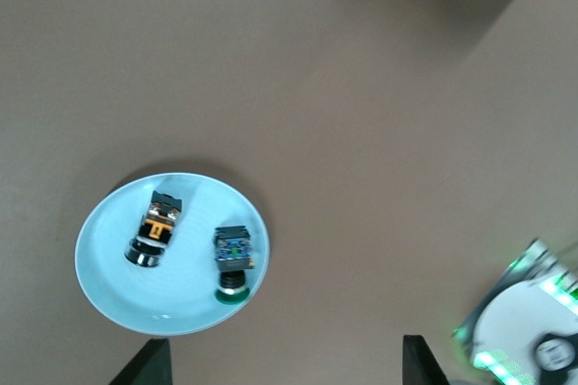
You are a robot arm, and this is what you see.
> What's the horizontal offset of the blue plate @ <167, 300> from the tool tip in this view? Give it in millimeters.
left: 152 mm
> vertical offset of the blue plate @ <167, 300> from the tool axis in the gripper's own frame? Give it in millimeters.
down: 76 mm
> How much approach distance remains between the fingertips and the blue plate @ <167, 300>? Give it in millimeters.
262 mm
